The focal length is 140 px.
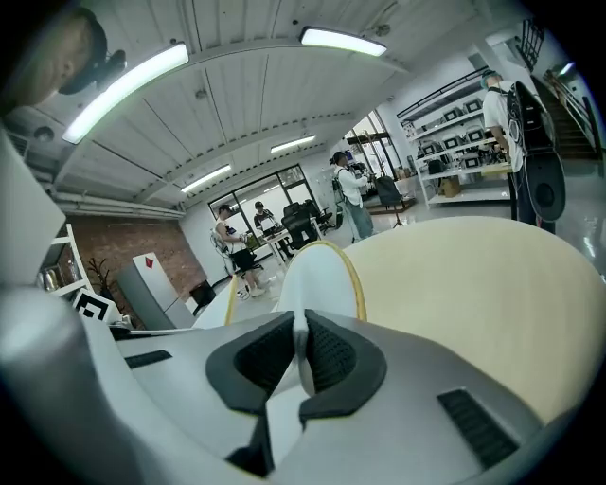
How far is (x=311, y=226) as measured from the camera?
2601 millimetres

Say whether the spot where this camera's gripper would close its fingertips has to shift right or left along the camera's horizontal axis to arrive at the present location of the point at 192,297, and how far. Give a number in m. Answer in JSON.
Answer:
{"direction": "left", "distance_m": 2.645}

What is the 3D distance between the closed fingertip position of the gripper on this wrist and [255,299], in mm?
2535

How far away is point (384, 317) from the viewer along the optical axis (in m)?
0.282

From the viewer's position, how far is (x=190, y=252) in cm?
394.1

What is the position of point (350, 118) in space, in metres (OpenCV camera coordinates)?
(1.402, -3.349, 3.171)

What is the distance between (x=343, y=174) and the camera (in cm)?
212.3

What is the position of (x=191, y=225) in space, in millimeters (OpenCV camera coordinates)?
(-3536, -436, 4015)

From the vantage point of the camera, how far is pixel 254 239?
15.319 ft

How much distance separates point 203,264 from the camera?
4.214 metres

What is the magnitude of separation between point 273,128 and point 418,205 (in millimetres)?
3721

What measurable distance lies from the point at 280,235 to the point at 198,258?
352.5 cm

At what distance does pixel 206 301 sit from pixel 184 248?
1.844 meters

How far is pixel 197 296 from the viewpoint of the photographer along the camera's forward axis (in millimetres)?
2924

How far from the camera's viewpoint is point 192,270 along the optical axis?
11.796 ft

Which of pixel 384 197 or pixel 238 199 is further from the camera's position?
pixel 238 199

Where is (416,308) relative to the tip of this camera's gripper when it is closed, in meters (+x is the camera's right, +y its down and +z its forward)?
(0.271, 0.105, 0.149)

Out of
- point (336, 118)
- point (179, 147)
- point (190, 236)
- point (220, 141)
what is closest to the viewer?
point (179, 147)

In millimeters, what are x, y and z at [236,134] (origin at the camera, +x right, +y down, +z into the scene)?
(-1245, -2049, 2284)

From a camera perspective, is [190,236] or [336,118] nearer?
[336,118]

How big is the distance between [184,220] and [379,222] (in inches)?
224.50

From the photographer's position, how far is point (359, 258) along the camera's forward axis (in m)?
0.597

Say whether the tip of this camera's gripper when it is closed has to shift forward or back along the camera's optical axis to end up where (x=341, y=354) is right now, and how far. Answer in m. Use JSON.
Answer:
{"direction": "back", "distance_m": 0.031}

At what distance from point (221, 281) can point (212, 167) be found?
3.544m

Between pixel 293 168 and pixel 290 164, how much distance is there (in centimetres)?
16.4

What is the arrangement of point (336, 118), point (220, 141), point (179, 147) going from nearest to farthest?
1. point (179, 147)
2. point (220, 141)
3. point (336, 118)
